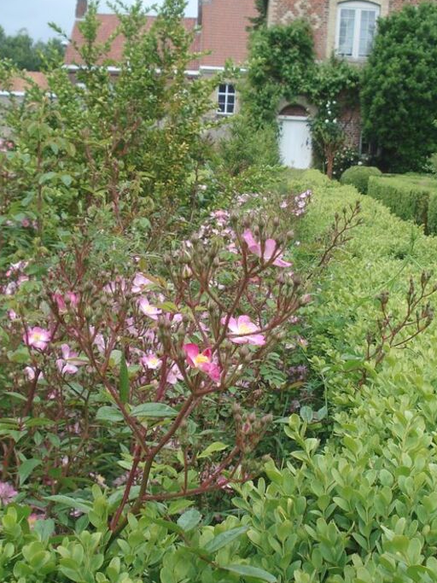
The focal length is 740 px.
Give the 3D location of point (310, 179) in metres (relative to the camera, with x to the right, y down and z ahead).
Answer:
(1.64, -1.99, 13.19)

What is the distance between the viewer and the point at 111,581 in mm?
1352

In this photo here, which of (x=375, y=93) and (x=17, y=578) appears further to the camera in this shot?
(x=375, y=93)

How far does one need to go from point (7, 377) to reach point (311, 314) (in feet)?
5.57

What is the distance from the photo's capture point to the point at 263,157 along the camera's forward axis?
13.4m

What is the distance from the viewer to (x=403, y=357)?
2614 mm

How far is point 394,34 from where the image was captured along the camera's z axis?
2165cm

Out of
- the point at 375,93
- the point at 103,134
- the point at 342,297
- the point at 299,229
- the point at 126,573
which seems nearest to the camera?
the point at 126,573

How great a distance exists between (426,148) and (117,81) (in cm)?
1793

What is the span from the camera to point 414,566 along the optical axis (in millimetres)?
1284

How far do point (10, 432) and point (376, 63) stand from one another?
2202 cm

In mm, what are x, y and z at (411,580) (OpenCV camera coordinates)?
(337, 504, 1284)

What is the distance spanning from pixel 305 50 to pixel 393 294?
21.6 meters

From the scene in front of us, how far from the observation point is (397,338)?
2.90 m

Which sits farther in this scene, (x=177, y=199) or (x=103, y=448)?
(x=177, y=199)

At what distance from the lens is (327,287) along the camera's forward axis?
404 cm

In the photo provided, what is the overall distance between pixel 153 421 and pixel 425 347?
1554mm

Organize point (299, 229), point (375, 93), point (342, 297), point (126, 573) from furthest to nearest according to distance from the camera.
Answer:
point (375, 93) → point (299, 229) → point (342, 297) → point (126, 573)

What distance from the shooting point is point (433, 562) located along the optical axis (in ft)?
4.23

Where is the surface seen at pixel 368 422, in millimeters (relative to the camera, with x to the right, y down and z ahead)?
(421, 367, 2076)

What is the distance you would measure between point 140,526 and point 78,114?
402 centimetres

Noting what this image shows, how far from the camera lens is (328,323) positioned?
3.28 metres

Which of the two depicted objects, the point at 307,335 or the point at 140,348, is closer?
the point at 140,348
